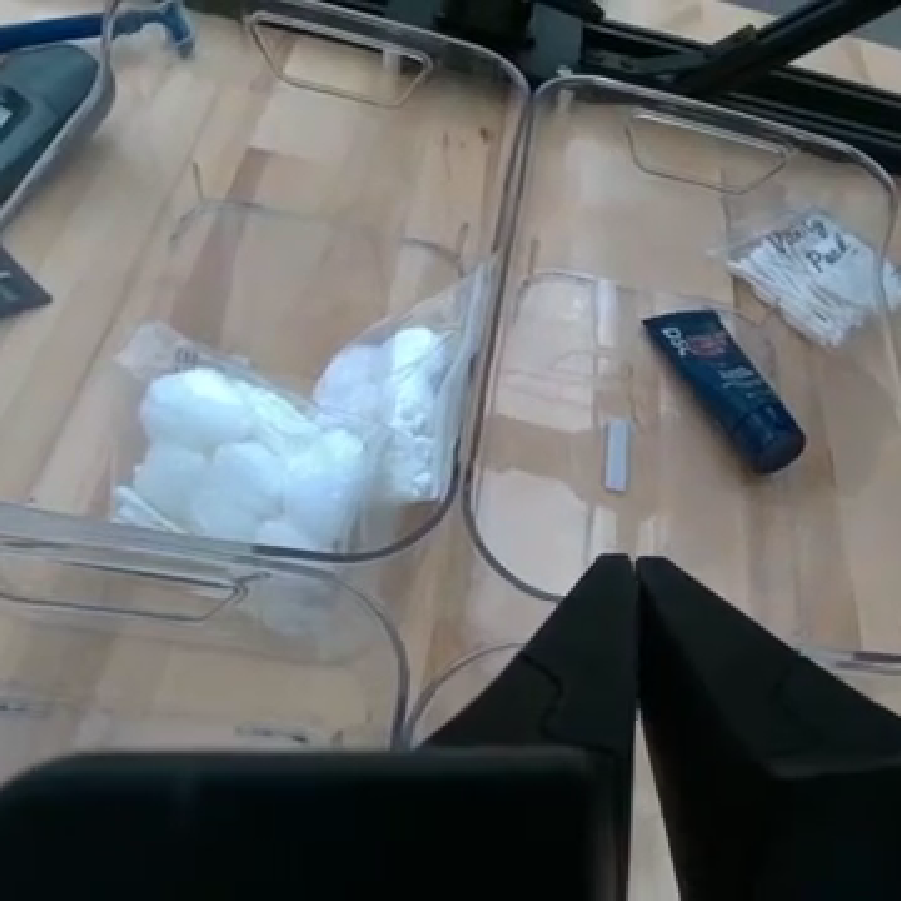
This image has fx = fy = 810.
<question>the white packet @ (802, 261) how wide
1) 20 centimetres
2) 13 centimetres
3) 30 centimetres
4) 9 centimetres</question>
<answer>4)</answer>
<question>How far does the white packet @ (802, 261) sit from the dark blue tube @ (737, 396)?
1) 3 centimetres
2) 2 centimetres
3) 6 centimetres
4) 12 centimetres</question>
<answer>4)</answer>
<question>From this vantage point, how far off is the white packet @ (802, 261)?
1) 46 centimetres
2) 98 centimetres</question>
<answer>1)</answer>
